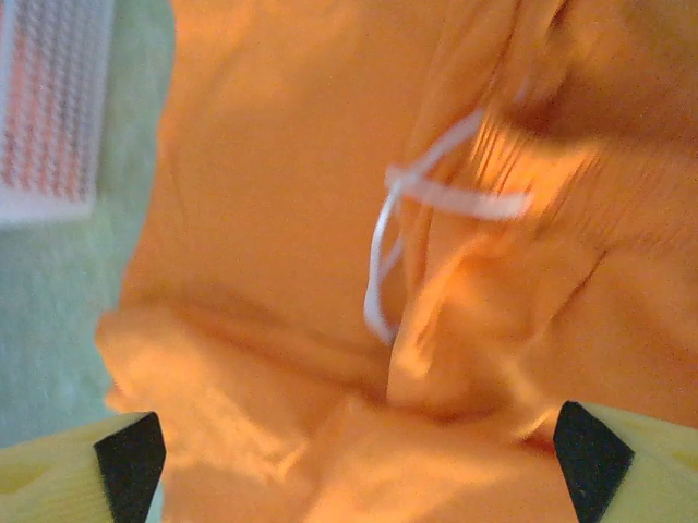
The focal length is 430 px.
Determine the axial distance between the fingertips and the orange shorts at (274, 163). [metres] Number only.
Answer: 0.250
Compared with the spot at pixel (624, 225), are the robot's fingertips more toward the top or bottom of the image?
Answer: bottom
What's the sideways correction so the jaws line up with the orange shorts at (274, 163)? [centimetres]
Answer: left by 6.0
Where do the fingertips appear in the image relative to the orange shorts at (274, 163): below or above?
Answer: below
